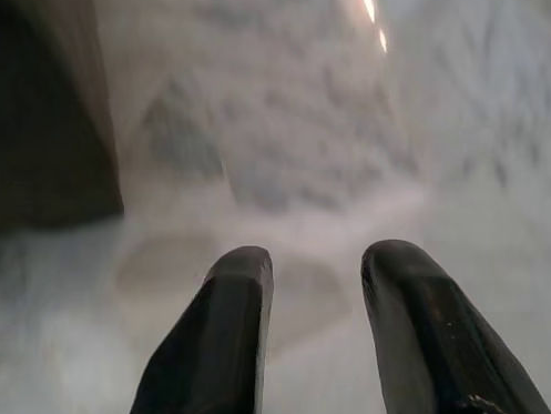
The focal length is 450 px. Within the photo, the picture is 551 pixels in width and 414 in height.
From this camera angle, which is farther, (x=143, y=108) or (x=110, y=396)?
(x=143, y=108)

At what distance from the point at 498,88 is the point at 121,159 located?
71.6 centimetres

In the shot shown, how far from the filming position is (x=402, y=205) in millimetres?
776

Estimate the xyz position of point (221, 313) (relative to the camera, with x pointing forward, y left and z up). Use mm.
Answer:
(66, 8, -16)

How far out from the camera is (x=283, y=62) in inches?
33.97

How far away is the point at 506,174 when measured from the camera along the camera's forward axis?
2.651 feet

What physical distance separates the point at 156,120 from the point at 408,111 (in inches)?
18.32

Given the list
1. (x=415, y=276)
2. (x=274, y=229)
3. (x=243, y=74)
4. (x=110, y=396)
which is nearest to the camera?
(x=415, y=276)

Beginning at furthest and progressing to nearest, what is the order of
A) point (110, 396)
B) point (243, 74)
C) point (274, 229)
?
point (243, 74) → point (274, 229) → point (110, 396)

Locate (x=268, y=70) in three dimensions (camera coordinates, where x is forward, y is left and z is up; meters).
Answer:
(0.858, 0.013, 0.259)

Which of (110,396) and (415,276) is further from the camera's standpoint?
(110,396)

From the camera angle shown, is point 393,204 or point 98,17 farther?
point 98,17

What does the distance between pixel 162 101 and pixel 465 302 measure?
0.83 metres

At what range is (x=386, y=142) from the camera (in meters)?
0.81

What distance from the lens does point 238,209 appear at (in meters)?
0.77

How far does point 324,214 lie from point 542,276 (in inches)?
16.02

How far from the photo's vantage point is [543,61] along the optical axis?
86.1 cm

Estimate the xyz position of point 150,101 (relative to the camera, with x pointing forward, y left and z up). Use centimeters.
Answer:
(84.2, 23.4, 19.6)

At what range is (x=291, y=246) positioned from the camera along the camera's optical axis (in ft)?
2.42

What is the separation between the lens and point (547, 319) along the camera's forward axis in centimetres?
77.1

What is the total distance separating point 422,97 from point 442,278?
2.734 feet

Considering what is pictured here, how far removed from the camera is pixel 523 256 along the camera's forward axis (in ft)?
2.57

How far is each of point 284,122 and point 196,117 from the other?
0.16 metres
